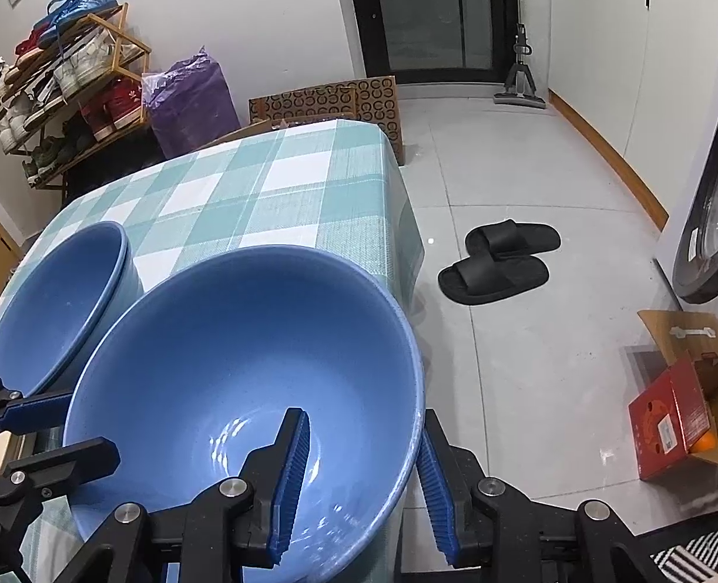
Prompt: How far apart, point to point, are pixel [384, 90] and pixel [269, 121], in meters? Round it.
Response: 0.39

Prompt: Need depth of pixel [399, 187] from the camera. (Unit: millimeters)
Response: 421

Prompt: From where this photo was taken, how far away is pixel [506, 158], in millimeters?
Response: 1198

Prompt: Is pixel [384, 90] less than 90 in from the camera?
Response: yes

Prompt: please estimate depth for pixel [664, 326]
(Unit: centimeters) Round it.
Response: 51

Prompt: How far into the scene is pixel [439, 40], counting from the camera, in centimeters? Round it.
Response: 145

